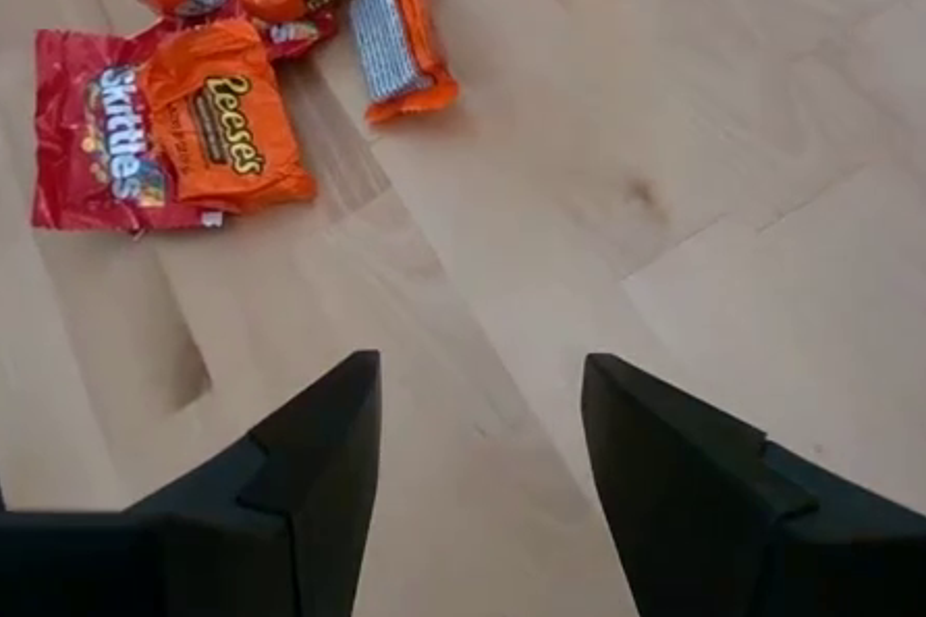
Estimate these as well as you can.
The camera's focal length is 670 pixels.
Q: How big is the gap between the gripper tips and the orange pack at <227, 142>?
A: 0.179 m.
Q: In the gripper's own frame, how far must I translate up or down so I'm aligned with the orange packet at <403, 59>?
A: Up by 0.037 m.
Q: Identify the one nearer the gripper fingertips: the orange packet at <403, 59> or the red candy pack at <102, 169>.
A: The orange packet.
